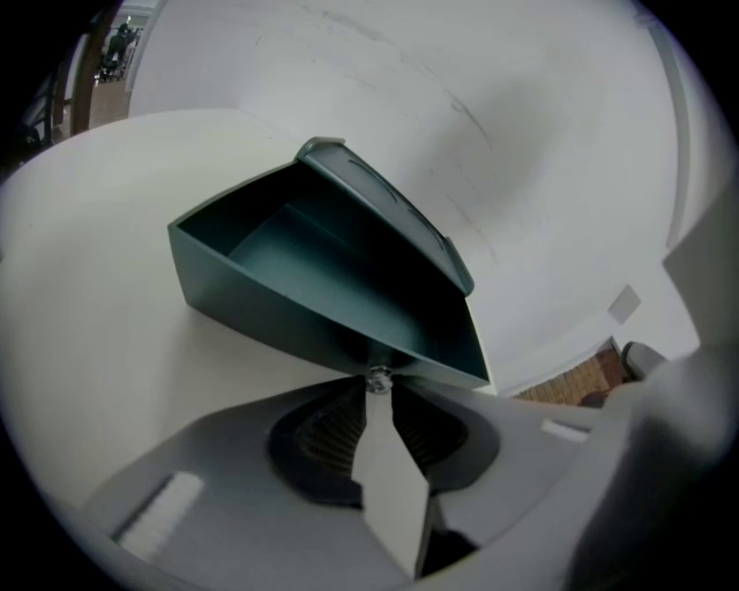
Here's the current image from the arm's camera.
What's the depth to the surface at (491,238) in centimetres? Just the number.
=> 41.9
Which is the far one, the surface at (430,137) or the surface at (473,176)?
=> surface at (473,176)
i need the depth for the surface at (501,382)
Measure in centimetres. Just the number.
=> 107.2
